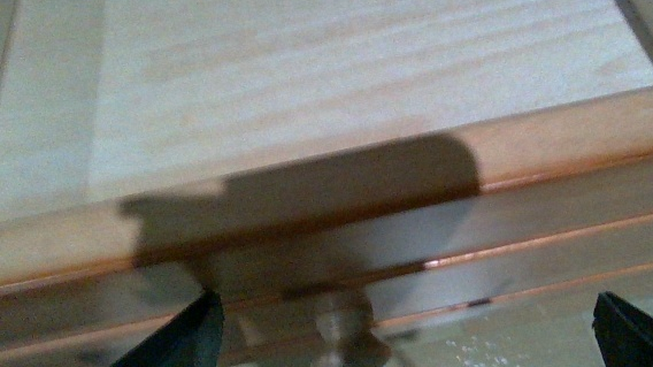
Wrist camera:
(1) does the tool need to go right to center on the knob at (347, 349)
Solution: nope
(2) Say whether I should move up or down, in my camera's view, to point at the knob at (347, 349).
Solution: Down, toward the knob at (347, 349).
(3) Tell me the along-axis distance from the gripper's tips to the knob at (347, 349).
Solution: 1.0 cm.
